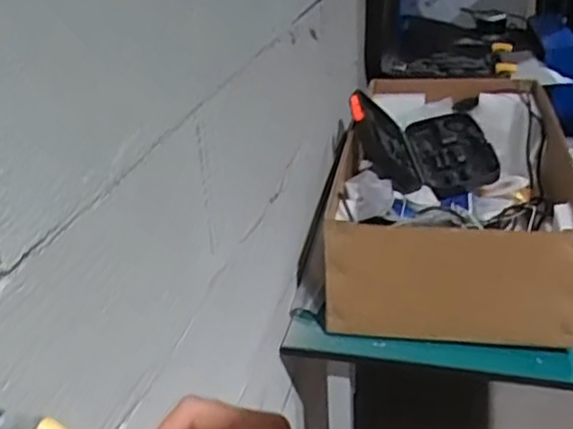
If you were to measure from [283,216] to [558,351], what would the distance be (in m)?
0.476

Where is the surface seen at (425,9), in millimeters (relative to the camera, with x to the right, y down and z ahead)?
(415, -614, 1963)

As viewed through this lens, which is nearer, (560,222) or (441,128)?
(560,222)

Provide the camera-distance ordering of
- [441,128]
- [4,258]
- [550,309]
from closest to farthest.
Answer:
[4,258] → [550,309] → [441,128]

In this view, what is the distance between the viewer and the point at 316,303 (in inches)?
42.81

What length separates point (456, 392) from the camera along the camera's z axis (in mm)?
1723

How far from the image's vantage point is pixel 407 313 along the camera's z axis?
1007mm

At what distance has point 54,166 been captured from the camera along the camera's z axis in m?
0.454

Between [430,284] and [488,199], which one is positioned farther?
[488,199]

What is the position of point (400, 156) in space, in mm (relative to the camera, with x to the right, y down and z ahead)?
(209, -107, 1209)

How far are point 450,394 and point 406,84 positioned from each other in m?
0.838

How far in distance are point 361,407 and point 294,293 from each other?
73.1cm

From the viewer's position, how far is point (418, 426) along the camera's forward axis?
69.33 inches

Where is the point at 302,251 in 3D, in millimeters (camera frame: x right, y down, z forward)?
(28, 65, 1151)

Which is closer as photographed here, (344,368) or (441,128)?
(344,368)

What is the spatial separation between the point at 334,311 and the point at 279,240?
14.3 cm

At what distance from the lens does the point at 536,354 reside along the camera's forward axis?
3.253 feet

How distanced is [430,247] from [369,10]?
2.991 feet

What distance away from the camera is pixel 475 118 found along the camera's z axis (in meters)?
1.314

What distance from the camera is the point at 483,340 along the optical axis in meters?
1.007

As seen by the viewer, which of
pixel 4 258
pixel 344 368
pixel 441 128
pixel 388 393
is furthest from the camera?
pixel 388 393

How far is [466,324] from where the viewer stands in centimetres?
99.5

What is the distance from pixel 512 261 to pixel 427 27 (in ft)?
3.831
